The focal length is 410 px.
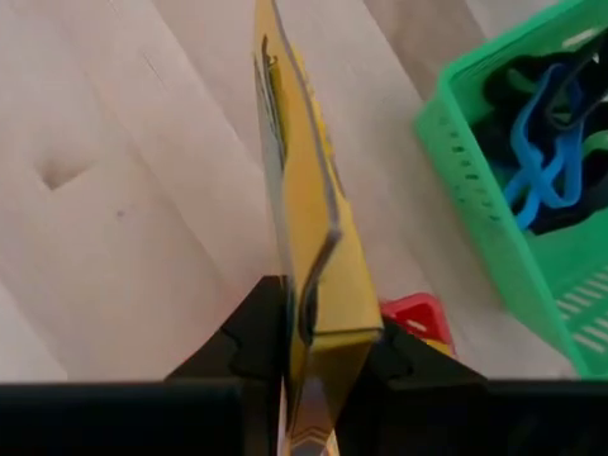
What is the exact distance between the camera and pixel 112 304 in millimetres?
203

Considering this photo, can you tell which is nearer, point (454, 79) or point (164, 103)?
point (454, 79)

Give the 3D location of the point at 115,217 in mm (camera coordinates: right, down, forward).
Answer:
(-96, -5, 201)

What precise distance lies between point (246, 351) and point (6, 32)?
0.215 metres

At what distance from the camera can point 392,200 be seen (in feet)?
0.742

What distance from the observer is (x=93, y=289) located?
0.659 ft

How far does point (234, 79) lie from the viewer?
20.7 centimetres

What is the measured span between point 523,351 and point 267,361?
23.1cm

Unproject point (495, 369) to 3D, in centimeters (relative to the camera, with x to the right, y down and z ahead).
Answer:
(10.8, 8.0, 24.4)

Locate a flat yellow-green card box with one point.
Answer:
[300, 190]

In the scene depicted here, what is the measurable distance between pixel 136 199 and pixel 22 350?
0.097 meters

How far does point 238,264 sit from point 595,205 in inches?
6.92

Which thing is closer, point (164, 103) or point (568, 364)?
point (164, 103)

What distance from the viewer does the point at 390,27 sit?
8.65 inches

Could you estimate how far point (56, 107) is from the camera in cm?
19.2

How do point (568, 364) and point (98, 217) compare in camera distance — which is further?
point (568, 364)

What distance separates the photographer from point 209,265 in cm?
21.1

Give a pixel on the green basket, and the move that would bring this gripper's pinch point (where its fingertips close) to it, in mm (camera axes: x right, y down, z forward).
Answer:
[530,190], offset (105, -35, 92)

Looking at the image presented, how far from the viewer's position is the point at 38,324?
197mm
